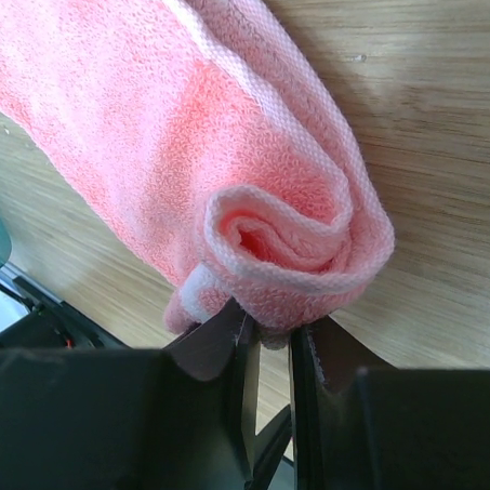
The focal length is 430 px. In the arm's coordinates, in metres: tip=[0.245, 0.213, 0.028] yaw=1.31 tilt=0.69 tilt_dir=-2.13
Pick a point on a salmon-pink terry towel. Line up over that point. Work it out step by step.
Salmon-pink terry towel: at (164, 91)
Where the gripper would land: (304, 261)
Gap right in the picture ≈ -0.046 m
Gap up in the picture ≈ 0.059 m
Picture right, in the arm's axes = (cos(yaw), sin(yaw)) = (cos(1.31), sin(1.31)) = (0.258, 0.966)
Picture up, in the arm's axes = (-sin(yaw), cos(yaw)) = (-0.966, 0.258)
Move = gap right · picture right + gap up · picture up = -0.046 · (0.258, 0.966) + 0.059 · (-0.966, 0.258) = (-0.069, -0.029) m
Goal = tip + move = (0.245, 0.213) + (-0.069, -0.029) = (0.176, 0.184) m
Length of the move = √((-0.069)² + (-0.029)²) = 0.075 m
Lined up before moving (within 0.02 m)? 0.075 ≥ 0.02, so no
